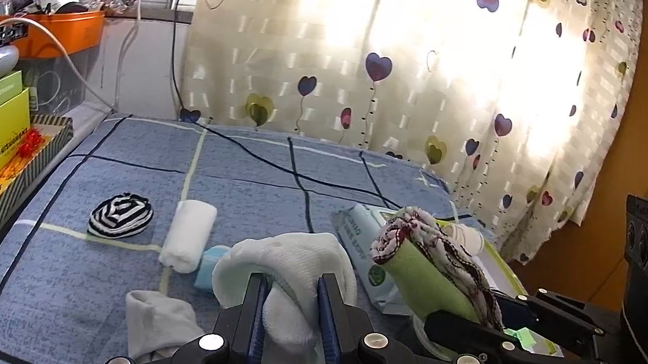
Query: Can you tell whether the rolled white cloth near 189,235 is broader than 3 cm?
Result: Yep
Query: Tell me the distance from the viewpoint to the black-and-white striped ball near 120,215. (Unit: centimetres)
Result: 28.9 cm
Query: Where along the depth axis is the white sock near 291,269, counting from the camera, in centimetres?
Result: 11.2 cm
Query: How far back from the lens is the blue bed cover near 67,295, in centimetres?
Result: 21.0 cm
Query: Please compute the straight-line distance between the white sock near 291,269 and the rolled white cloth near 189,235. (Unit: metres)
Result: 0.215 m
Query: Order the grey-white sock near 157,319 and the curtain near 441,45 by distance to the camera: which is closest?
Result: The grey-white sock
